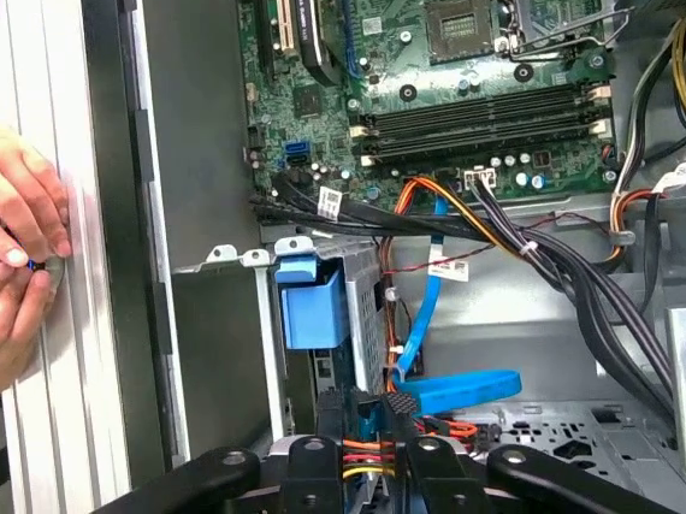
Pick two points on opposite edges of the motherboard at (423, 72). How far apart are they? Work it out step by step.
Physical size ≈ 24.9 cm
Opposite edges: (244, 72), (613, 72)
Size in pixels = 613 − 244 = 369 px
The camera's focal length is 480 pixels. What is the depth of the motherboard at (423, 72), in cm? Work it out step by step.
Distance from the camera = focal length × physical size / size in pixels = 480 × 24.9 / 369 = 32.4 cm
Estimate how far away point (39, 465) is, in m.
0.441
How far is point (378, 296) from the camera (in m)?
0.267
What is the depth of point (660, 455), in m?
0.259
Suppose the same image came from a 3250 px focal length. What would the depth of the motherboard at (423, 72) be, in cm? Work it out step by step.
Distance from the camera = focal length × physical size / size in pixels = 3250 × 24.9 / 369 = 219.3 cm
